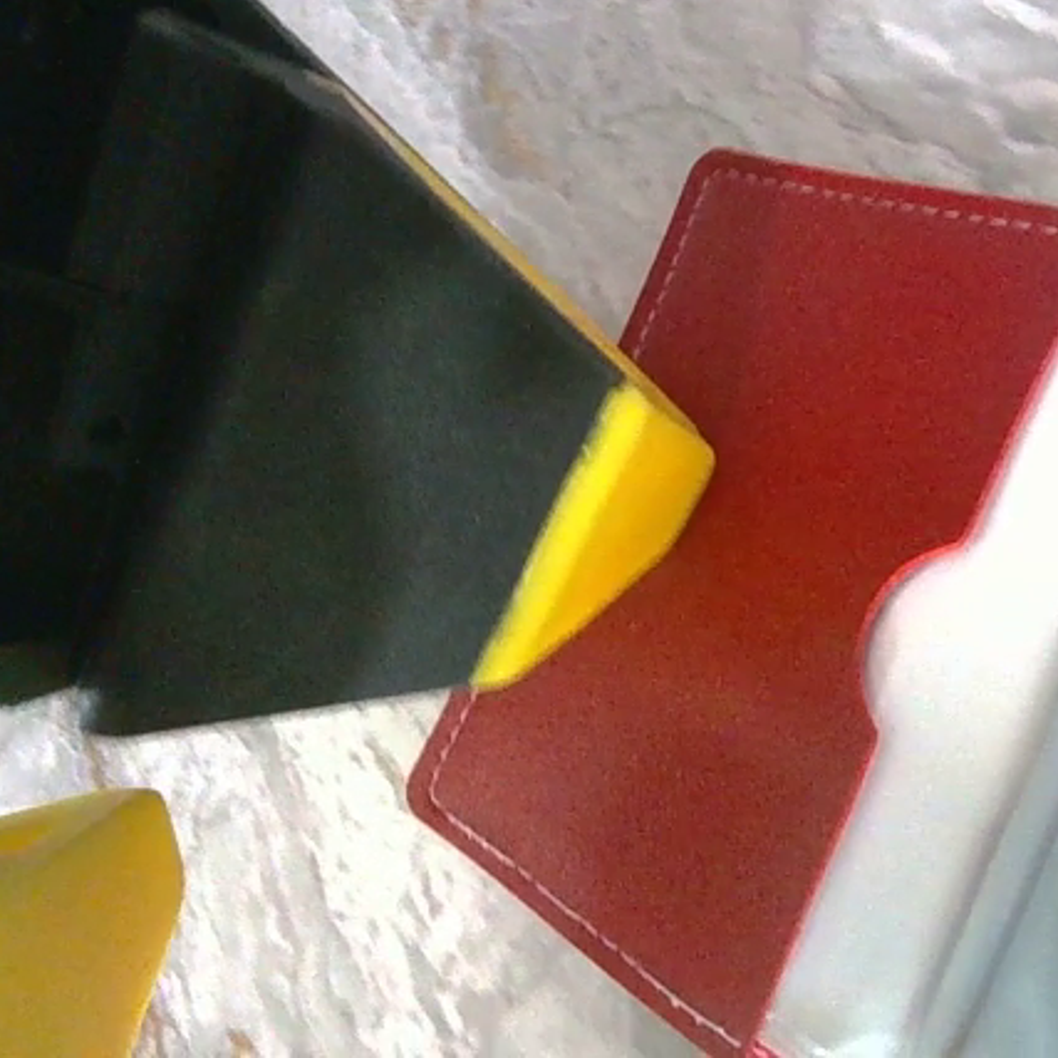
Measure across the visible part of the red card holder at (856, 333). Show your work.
Physical size: about 11.0 cm
Edges: (570, 941), (903, 186)
Apparent size = sqrt((903 - 570)^2 + (941 - 186)^2) = 825 px
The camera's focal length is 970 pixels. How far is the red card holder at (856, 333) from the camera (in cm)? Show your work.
Distance = focal length * physical size / apparent size = 970 * 11.0 / 825 = 12.9 cm
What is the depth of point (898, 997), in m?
0.108
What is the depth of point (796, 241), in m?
0.134
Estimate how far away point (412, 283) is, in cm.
7.7
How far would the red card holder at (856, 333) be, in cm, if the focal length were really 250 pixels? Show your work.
Distance = focal length * physical size / apparent size = 250 * 11.0 / 825 = 3.3 cm
